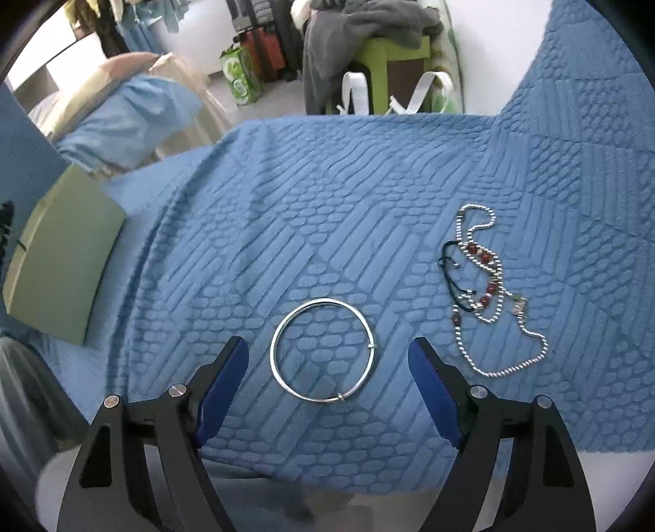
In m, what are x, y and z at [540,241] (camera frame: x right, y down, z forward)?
(0.181, -0.026, 0.154)

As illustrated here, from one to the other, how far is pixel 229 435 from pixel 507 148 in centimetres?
35.0

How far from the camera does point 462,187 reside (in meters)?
0.197

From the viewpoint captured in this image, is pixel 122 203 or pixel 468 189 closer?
pixel 468 189

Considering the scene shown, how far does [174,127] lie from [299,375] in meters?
0.721

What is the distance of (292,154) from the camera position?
0.765 ft

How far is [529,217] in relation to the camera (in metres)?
0.165

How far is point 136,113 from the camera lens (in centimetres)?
40.2

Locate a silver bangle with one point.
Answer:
(324,354)

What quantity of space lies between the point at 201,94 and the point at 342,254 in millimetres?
806

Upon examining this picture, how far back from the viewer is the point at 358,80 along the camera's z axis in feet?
0.979

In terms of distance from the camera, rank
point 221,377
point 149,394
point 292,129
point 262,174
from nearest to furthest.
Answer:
point 221,377
point 149,394
point 262,174
point 292,129

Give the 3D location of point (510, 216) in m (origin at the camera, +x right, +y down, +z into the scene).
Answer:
(0.166, -0.050, 0.177)

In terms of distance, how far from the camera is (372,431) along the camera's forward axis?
126 mm

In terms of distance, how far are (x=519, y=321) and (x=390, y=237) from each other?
119mm

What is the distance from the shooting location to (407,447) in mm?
118

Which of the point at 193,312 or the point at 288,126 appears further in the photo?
the point at 288,126

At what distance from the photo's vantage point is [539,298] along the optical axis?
0.142 m
